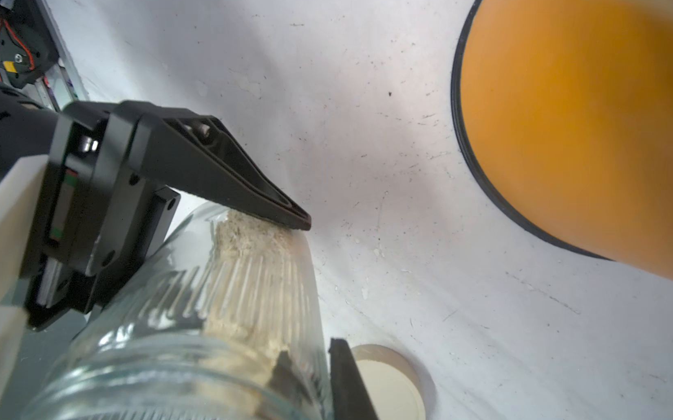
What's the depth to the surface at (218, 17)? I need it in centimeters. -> 23.7 cm
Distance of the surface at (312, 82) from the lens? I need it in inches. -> 9.1 in
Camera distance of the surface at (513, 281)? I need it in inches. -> 8.9 in
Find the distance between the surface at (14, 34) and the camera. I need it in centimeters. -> 26.4 cm
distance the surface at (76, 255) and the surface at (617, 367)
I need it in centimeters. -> 33.8 cm
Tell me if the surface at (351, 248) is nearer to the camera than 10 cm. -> nope
